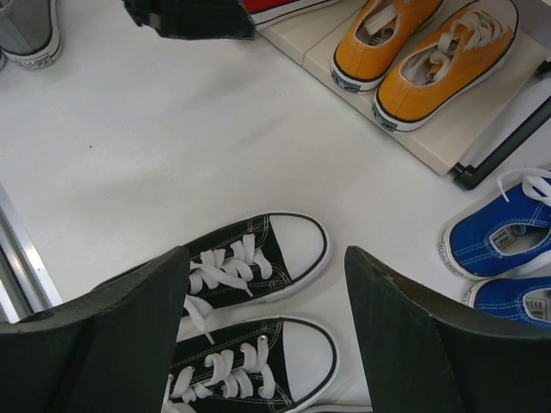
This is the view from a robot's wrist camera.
If this photo were flipped upside down, would the orange shoe at [471, 45] appear above the black shoe at [267, 365]?
no
To carry something from the black shoe at [267, 365] over to the orange shoe at [471, 45], which direction in the camera image does the arm travel, right or left?
right
Someone told to hand over the left one of the orange shoe at [471, 45] and the black shoe at [267, 365], as seen in this photo, gives the orange shoe at [471, 45]. Was that wrong?
yes
If rows were numbered upward starting from the bottom edge, which of the black shoe at [267, 365] or the orange shoe at [471, 45] would be in a lower-numbered row?
the black shoe
